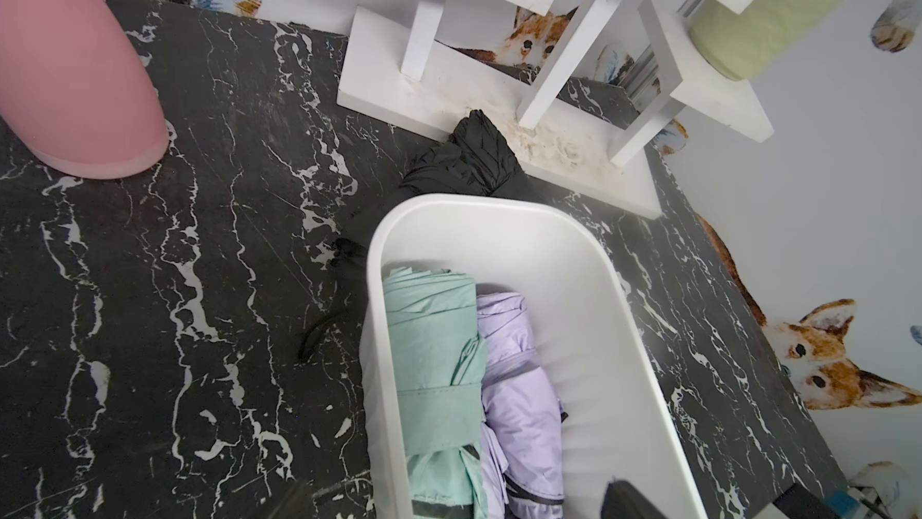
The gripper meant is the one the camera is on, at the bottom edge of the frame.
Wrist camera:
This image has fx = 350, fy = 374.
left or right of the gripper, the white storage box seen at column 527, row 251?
Right.

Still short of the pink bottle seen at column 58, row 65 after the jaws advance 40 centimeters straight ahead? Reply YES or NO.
NO.

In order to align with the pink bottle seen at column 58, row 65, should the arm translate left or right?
Left.

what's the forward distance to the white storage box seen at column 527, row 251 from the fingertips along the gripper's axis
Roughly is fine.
Approximately 18 centimeters.

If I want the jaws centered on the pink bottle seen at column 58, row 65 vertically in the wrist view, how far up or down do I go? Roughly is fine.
Up: 11 centimeters.

